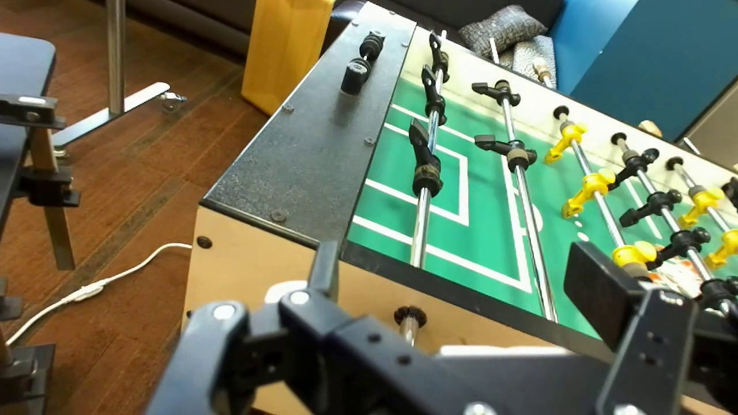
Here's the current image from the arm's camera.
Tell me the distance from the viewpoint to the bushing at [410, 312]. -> approx. 36.4 centimeters
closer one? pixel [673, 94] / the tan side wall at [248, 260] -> the tan side wall at [248, 260]
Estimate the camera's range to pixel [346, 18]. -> approx. 239.0 centimeters
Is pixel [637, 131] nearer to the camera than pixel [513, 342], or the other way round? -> pixel [513, 342]
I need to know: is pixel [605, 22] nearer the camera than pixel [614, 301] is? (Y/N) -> N
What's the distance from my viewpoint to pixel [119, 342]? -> approx. 119.5 centimeters
